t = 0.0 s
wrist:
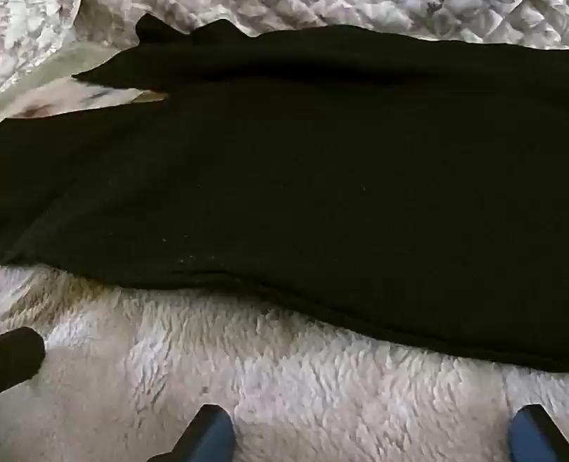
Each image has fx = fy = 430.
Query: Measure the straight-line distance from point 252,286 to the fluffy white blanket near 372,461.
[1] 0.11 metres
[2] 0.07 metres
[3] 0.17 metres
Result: 2
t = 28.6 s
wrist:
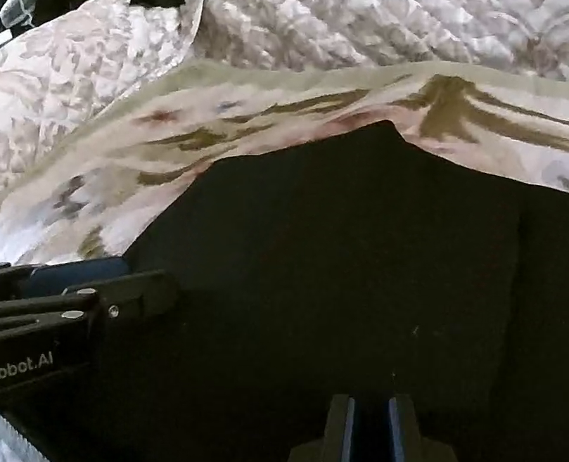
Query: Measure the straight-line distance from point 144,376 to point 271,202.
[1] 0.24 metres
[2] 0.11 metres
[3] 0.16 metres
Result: 2
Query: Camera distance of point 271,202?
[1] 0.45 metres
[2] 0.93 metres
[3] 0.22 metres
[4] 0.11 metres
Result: 3
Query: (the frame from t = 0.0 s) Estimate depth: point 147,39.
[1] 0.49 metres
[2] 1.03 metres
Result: 1
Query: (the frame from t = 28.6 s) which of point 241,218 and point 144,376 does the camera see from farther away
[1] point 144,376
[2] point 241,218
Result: 2
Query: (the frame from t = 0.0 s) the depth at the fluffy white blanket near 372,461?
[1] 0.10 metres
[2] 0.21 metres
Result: 1
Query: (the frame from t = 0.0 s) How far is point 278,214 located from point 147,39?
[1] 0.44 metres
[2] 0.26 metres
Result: 1
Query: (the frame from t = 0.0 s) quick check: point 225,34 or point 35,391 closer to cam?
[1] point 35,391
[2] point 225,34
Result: 1
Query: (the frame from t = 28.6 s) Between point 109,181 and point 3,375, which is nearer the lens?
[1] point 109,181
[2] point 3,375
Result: 2
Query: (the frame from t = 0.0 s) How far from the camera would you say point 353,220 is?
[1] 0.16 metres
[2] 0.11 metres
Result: 1
